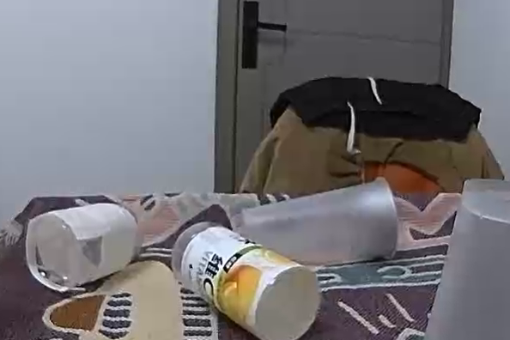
If this photo were converted to a disparity image with closer points shown lighter, which would be darker, the small bottle at pixel [270, 294] or the frosted cup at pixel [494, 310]? the small bottle
To drag the frosted cup toward the middle of the image, which side of it do you hold, left or right? left
After img = np.flipud(img), which side of the frosted cup is the small bottle at pixel [270, 294] on, right or left? left
If a ripple spread out evenly in all directions from the camera, which object would it pass first, the frosted cup or the small bottle at pixel [270, 294]? the frosted cup
